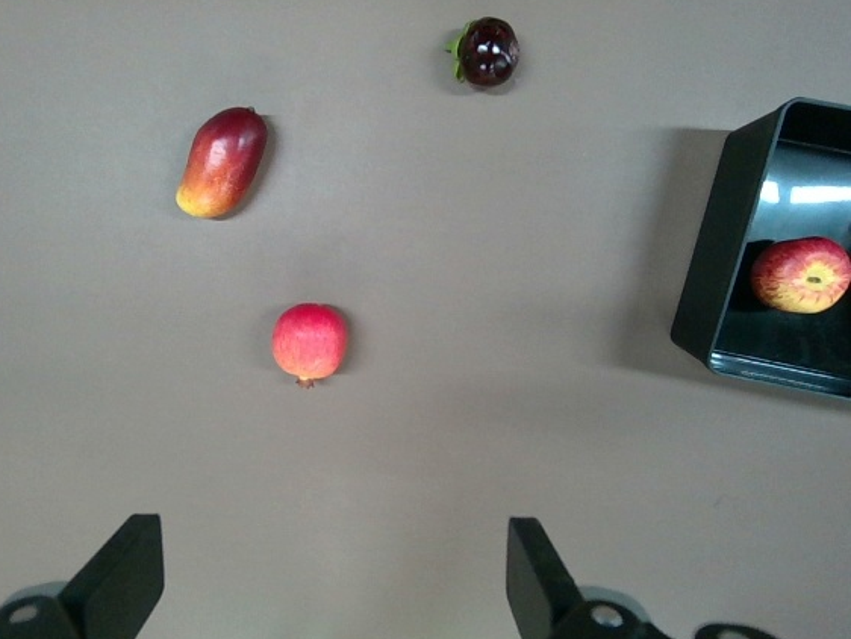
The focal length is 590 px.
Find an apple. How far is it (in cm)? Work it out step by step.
Location: (801, 276)
Edges: (801, 240), (801, 312)
Size in pixels = 312 - 240 = 72 px
Real size ≈ 6.8 cm
Distance from the camera = focal length * real size / size in pixels = 590 * 6.8 / 72 = 55.7 cm
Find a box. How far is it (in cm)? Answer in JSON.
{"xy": [730, 244], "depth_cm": 52.7}
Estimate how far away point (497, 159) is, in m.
0.60
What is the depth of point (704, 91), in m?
0.58
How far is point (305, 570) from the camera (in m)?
0.70
